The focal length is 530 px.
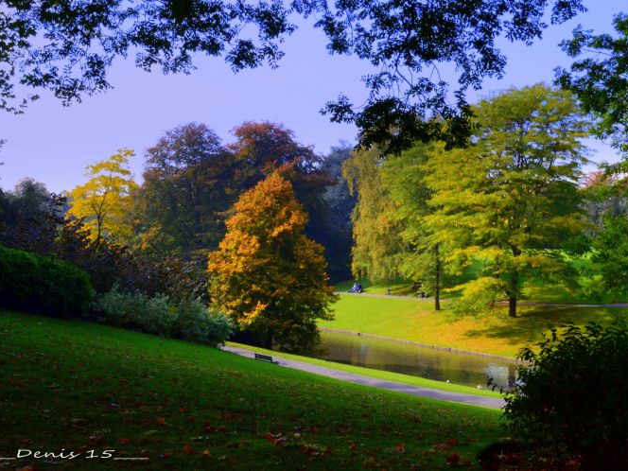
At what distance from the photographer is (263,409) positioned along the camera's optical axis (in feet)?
25.3

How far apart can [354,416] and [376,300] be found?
34313 mm

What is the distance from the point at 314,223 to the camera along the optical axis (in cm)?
5751

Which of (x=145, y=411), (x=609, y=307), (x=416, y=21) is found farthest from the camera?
(x=609, y=307)

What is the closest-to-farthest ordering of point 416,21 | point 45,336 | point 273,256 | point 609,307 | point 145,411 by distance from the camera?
point 145,411
point 416,21
point 45,336
point 273,256
point 609,307

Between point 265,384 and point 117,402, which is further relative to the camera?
point 265,384

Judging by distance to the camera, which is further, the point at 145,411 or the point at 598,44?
the point at 598,44

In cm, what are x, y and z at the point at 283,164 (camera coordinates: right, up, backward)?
(-288, 667, -4972)

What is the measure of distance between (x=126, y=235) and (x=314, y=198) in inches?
723

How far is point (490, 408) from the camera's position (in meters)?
12.5

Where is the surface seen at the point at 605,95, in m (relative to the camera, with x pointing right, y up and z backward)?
(7.79, 3.75, -14.33)

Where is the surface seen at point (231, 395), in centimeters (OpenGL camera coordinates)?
(-132, -256, -851)

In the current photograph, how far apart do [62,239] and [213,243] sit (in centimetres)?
3046

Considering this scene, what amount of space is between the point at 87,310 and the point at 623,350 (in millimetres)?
14473

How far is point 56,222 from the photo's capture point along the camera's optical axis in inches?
820

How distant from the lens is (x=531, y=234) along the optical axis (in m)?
28.9

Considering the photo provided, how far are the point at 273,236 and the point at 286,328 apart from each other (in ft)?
13.5

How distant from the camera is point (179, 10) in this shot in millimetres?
9299

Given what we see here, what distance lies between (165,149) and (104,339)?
1721 inches

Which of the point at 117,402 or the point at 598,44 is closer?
the point at 117,402

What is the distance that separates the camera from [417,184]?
35.9 m

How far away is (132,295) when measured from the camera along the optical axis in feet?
60.3

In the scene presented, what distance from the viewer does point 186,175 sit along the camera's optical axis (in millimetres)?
53001
